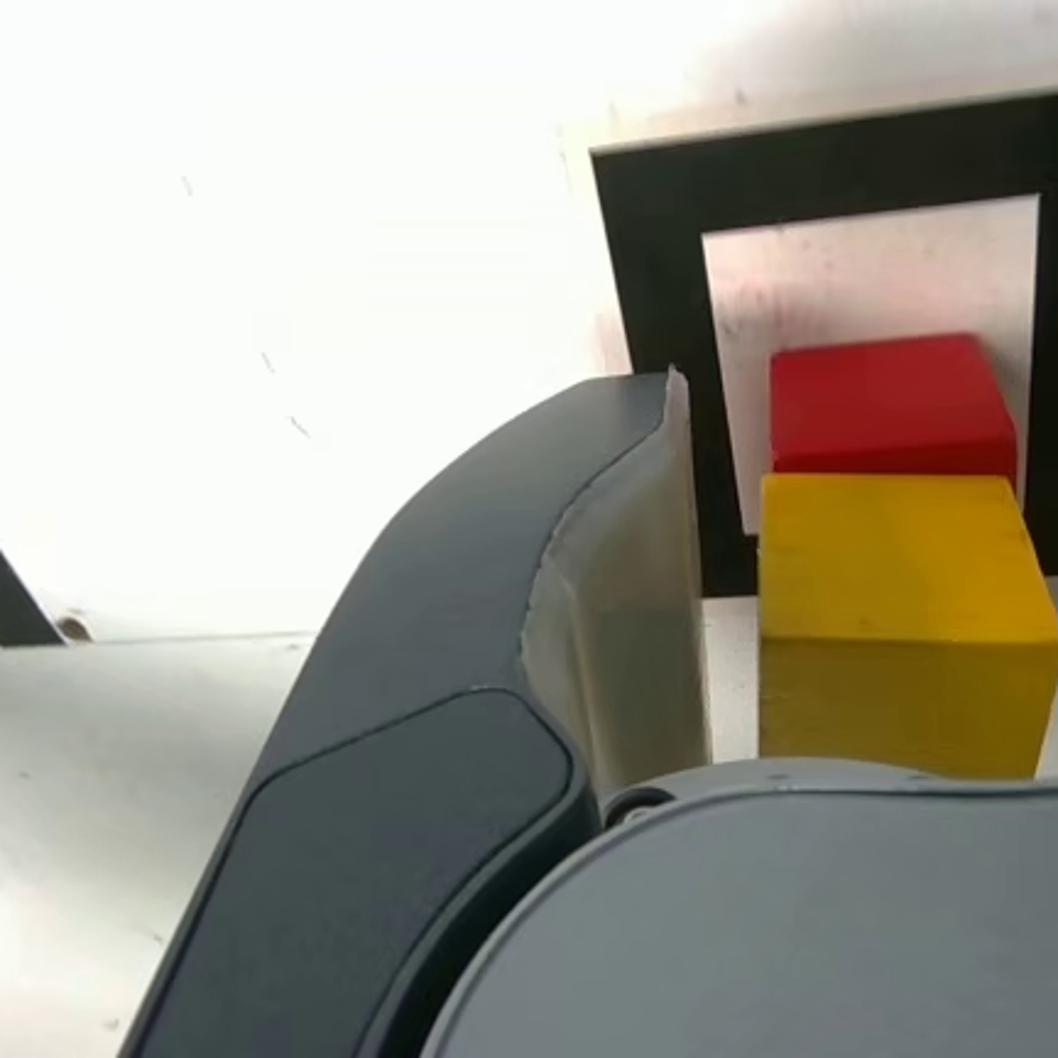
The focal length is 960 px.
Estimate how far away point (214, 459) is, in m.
0.217
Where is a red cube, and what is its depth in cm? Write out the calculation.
Position in the image: (892, 407)
Edges: (770, 412), (1007, 412)
Apparent size = 1007 - 770 = 237 px
Actual size: about 4.0 cm
Distance = focal length * actual size / apparent size = 960 * 4.0 / 237 = 16.2 cm
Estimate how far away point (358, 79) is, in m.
0.170
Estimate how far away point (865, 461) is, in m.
0.158
